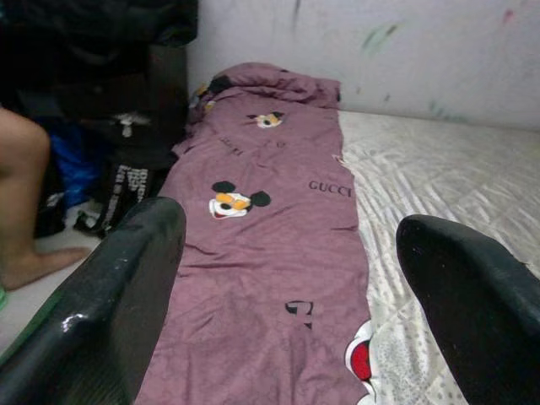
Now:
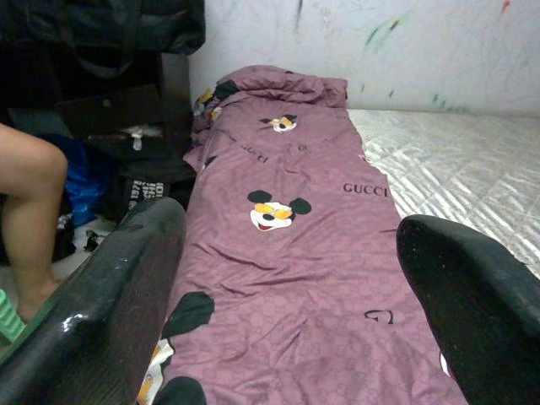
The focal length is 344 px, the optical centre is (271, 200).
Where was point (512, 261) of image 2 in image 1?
on the gripper
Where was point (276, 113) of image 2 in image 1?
[265, 110]
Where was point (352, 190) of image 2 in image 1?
[317, 187]
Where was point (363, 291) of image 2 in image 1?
[293, 282]
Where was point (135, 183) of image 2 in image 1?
[121, 168]
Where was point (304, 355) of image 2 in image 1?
[212, 333]
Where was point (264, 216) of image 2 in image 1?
[222, 205]
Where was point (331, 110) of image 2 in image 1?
[320, 111]
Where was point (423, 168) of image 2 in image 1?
[400, 173]
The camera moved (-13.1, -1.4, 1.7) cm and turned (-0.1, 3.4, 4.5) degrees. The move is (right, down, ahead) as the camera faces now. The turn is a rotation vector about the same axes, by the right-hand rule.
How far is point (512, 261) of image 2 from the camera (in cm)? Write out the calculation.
Match in image 1: it moves with the camera, so can't triangulate
Depth: about 6.7 cm
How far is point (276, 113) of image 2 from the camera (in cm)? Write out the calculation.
Match in image 1: (265, 110)
Lens distortion: small
With the camera's turn undone = (265, 110) rotated by (0.1, -3.4, -4.5) degrees = (237, 111)
Parallax in x = 237 - 276 = -39 px
Pixels from centre = 237 - 271 = -34 px
Depth = (focal length * move right - pixels from centre * move ahead) / parallax = (344 * (-13.1) - (-34) * 1.7) / (-39) = (-4506.4 - (-57.8)) / (-39) = -4448.6 / (-39) = 114.1 cm
